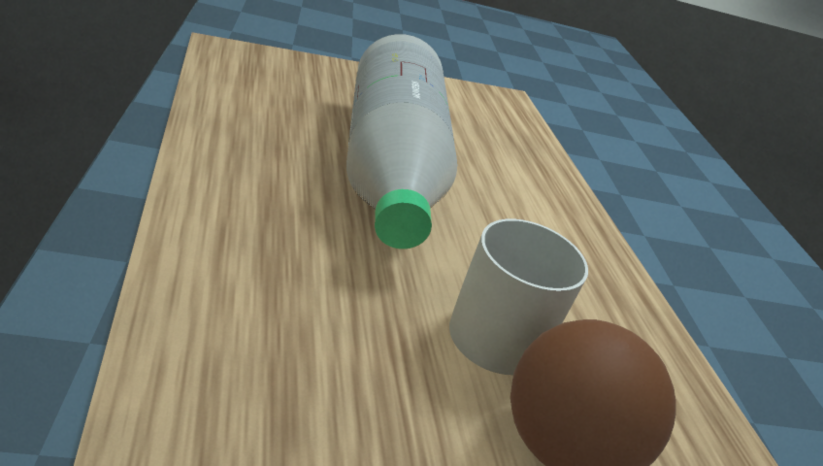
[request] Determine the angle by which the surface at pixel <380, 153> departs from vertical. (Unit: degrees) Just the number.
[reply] 39
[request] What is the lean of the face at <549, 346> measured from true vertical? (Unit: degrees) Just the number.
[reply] 40
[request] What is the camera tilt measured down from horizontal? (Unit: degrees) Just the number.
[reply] 34
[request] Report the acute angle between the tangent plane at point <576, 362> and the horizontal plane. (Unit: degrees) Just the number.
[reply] 37
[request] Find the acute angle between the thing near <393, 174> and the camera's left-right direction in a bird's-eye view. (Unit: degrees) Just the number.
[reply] 89
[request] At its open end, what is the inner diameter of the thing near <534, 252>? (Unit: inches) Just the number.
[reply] 2
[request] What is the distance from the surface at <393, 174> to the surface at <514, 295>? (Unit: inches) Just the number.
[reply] 4
